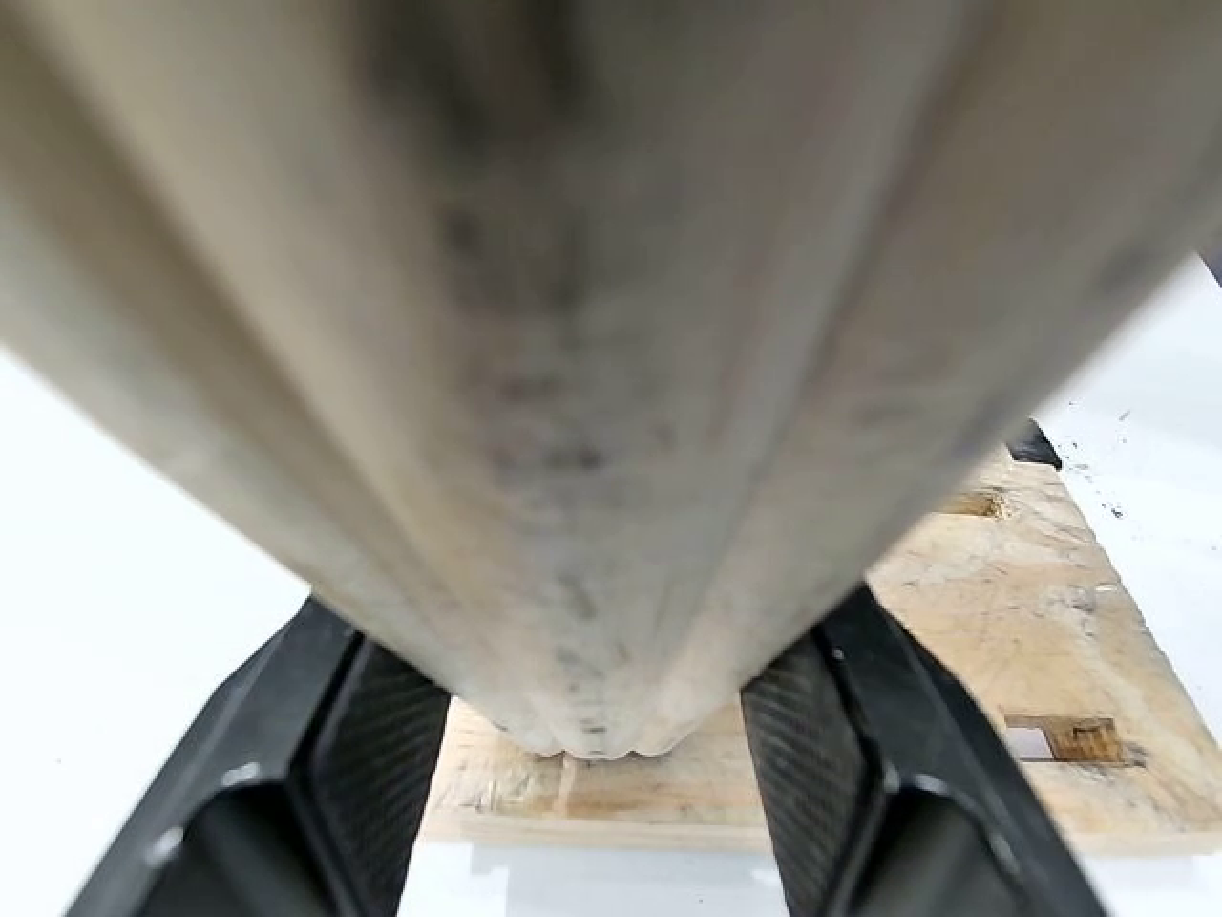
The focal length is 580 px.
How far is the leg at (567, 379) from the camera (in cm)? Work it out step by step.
Actual size ≈ 6.7 cm
Edge pixels: (46, 379), (1068, 379)
Size in the image = 1068 − 46 = 1022 px
Distance = focal length × actual size / size in the image = 580 × 6.7 / 1022 = 3.8 cm
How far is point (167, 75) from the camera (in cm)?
2.4
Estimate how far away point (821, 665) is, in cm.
6.2
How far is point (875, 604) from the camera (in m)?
0.065
